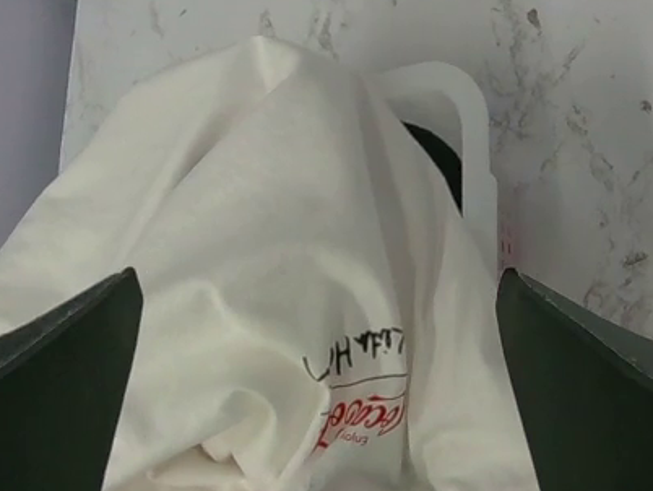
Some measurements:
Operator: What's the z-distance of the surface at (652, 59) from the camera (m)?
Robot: 0.335
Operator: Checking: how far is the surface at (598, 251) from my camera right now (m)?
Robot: 0.347
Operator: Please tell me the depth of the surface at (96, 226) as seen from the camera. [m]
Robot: 0.383
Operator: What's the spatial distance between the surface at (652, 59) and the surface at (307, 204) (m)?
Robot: 0.210
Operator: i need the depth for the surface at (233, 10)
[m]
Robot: 0.617
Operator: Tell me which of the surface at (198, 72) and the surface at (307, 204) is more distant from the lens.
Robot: surface at (198, 72)
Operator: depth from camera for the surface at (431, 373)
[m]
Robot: 0.266
